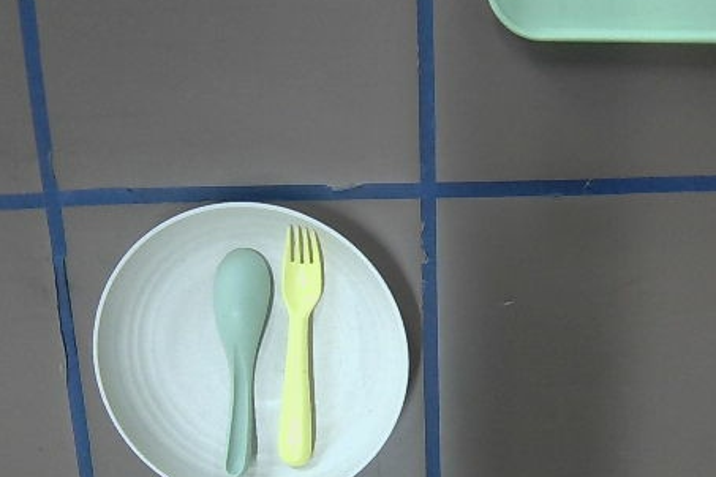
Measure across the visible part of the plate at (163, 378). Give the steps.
True span ≈ 20.0 cm
Edge pixels: (94, 341), (408, 365)
Apparent span = sqrt((408 - 94)^2 + (365 - 341)^2) = 315 px
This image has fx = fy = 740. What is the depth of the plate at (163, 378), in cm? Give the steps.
Distance from the camera = focal length * true span / apparent span = 740 * 20.0 / 315 = 47.0 cm
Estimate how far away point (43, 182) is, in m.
0.468
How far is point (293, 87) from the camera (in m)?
0.453
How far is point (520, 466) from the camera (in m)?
0.505
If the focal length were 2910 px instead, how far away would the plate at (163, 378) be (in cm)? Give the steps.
Distance from the camera = focal length * true span / apparent span = 2910 * 20.0 / 315 = 184.8 cm
